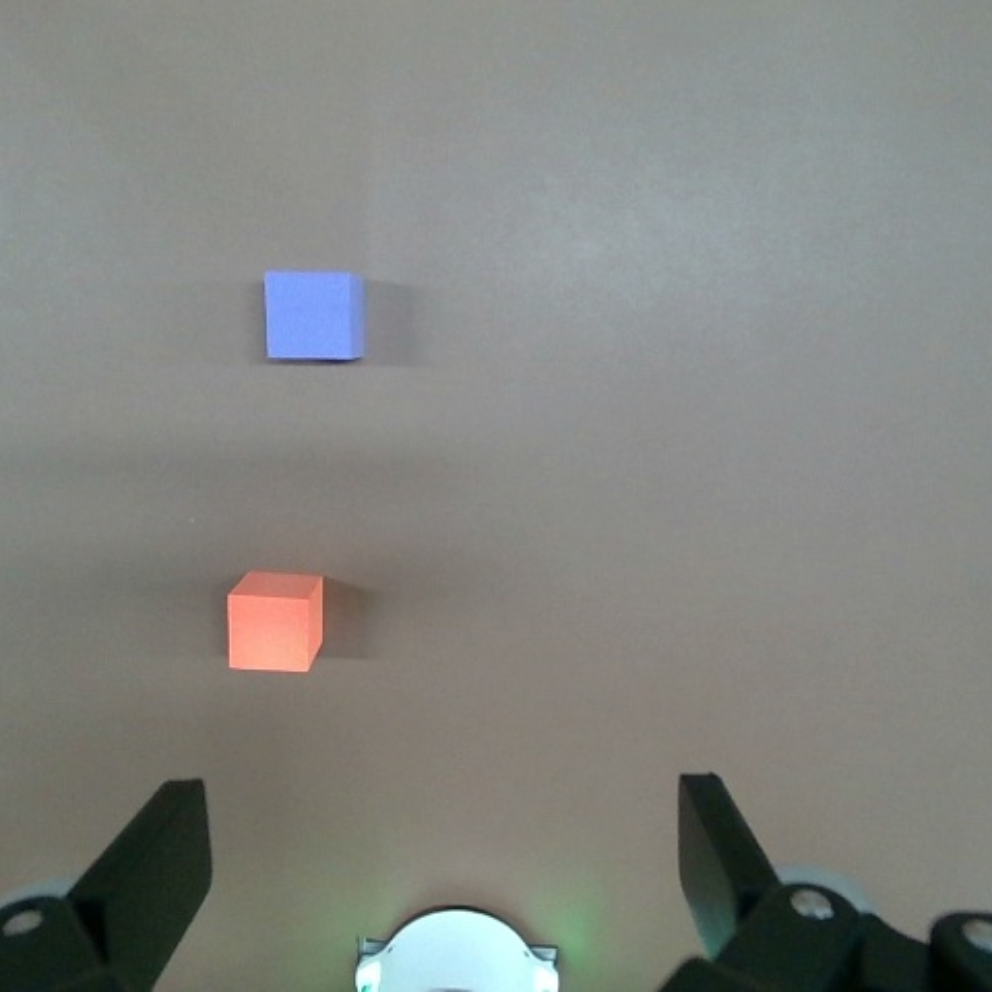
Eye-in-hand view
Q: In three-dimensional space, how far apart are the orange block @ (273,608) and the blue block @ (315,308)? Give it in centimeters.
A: 22.8 centimeters
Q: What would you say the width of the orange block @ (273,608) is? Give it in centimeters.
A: 7.0 centimeters
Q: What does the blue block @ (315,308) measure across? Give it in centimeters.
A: 6.7 centimeters
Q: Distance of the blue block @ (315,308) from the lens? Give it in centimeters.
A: 56.7 centimeters
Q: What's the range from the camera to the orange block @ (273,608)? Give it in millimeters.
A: 613 millimeters
